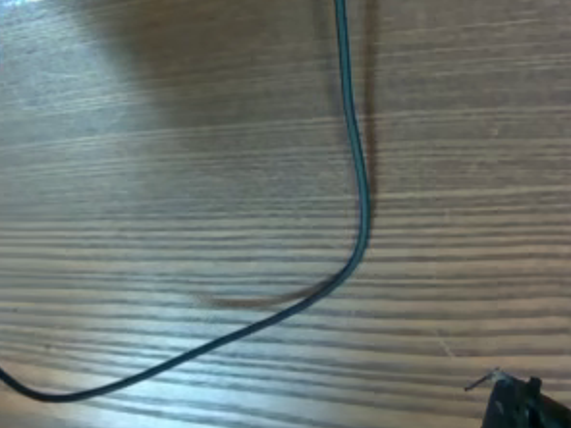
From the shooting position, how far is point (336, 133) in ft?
0.926

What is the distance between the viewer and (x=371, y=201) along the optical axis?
0.940ft

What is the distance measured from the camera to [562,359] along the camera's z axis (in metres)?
0.282

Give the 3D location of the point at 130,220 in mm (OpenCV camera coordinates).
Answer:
(-83, 4, 327)

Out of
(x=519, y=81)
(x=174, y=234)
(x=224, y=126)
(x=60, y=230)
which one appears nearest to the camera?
(x=519, y=81)

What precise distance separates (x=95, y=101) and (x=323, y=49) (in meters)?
0.121

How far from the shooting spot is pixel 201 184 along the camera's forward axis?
308 millimetres

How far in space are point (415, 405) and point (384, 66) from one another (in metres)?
0.157

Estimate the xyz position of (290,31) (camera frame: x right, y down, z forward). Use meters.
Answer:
(0.002, -0.080, 0.275)

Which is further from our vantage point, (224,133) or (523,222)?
(224,133)

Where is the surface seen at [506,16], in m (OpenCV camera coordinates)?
(0.083, -0.076, 0.251)

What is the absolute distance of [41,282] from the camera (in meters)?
0.357

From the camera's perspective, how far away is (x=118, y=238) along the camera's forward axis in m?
0.331

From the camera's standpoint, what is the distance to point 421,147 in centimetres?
27.4

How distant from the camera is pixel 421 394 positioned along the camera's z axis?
1.002ft

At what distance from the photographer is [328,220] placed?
295mm

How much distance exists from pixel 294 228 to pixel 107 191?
103 mm

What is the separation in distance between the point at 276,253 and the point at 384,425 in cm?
9.7

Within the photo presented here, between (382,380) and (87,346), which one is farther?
(87,346)

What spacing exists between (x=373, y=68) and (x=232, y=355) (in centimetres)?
16.2

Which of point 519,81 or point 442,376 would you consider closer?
point 519,81

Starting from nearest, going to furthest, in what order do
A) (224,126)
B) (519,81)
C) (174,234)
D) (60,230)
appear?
(519,81) → (224,126) → (174,234) → (60,230)

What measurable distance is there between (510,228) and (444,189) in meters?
0.029
